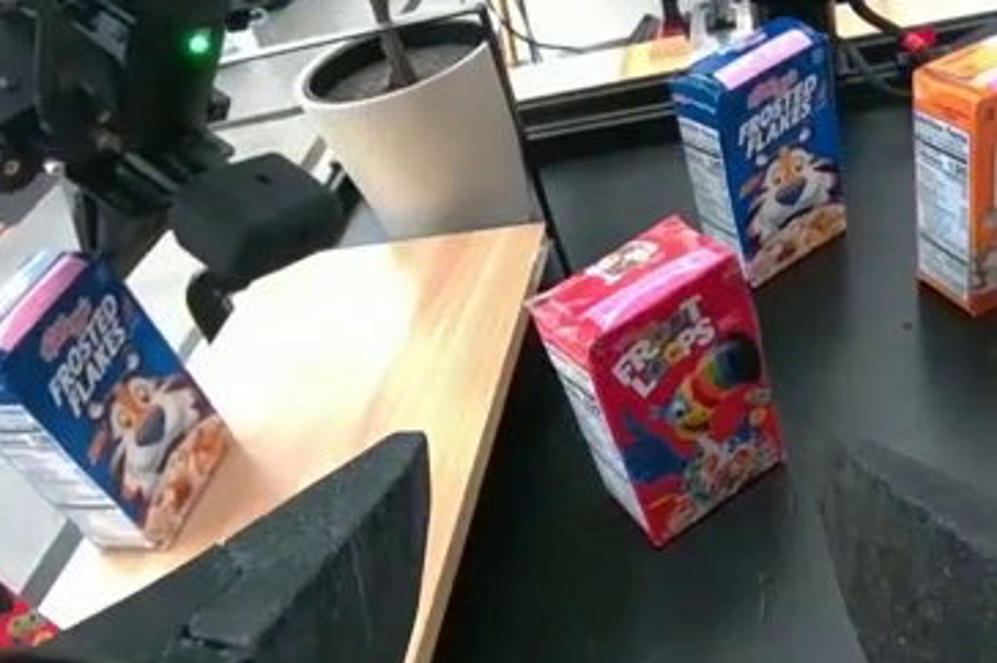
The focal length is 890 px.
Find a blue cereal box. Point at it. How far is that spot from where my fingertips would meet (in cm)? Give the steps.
Where the fingertips would meet: pixel (629, 470), depth ~ 11.0 cm
Blue cereal box: pixel (754, 110), depth ~ 44.1 cm
Ahead = object depth - fingertip depth = 44.1 - 11.0 = 33.1 cm
Right of the fingertips ~ 9.3 cm
Down from the fingertips ~ -12.1 cm
Total distance = sqrt(ahead**2 + right**2 + down**2) = sqrt(33.1**2 + 9.3**2 + (-12.1)**2) = 36.4 cm
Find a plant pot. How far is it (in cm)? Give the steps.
Position in the image: (425, 143)
Edges: (338, 157), (514, 113)
Size in the image = sqrt((514 - 338)**2 + (157 - 113)**2) = 181 px
True size ~ 11.0 cm
Depth = focal length * true size / size in the image = 890 * 11.0 / 181 = 54.1 cm
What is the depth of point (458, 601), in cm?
39.5
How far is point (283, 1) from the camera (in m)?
4.128
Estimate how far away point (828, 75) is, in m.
0.453
